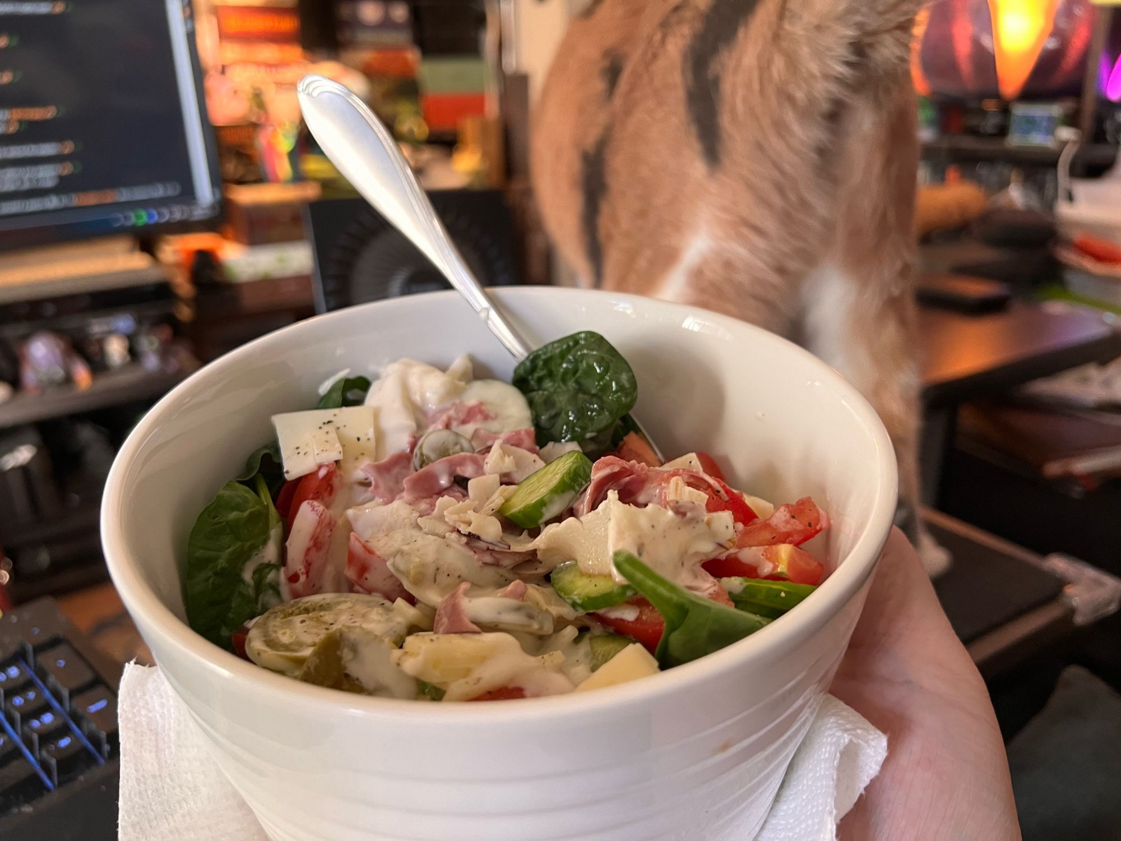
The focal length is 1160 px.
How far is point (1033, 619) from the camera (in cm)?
40.7
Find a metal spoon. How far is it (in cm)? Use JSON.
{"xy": [397, 192], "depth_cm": 30.2}
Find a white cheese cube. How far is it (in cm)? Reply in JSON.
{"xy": [324, 437], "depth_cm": 26.9}
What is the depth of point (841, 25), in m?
0.309
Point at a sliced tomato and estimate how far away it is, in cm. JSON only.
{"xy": [770, 563], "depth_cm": 23.1}
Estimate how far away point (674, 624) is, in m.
0.205
